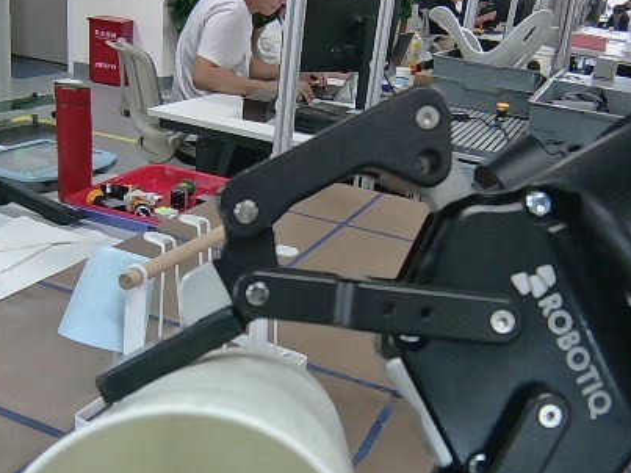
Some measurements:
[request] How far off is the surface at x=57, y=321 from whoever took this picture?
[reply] approximately 0.817 meters
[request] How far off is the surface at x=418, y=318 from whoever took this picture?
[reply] approximately 0.165 meters
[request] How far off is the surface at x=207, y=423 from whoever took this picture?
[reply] approximately 0.204 meters
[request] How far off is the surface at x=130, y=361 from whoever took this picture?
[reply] approximately 0.167 meters
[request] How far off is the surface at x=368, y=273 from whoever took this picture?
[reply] approximately 1.060 meters
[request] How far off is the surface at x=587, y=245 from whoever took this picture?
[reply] approximately 0.168 meters
